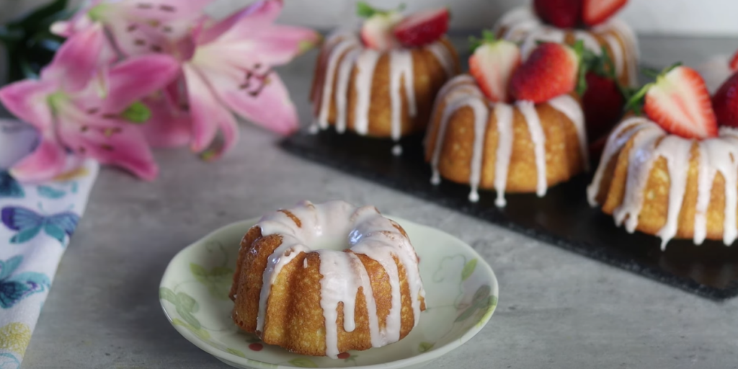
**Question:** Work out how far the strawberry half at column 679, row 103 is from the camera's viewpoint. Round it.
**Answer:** about 0.72 metres

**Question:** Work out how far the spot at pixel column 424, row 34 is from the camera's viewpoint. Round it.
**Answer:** about 0.85 metres

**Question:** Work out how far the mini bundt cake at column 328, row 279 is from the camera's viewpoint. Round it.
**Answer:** about 0.58 metres

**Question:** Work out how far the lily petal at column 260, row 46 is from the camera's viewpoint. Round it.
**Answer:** about 0.84 metres

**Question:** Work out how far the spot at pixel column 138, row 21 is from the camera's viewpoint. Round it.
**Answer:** about 0.80 metres

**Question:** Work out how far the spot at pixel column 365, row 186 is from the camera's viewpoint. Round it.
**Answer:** about 0.82 metres

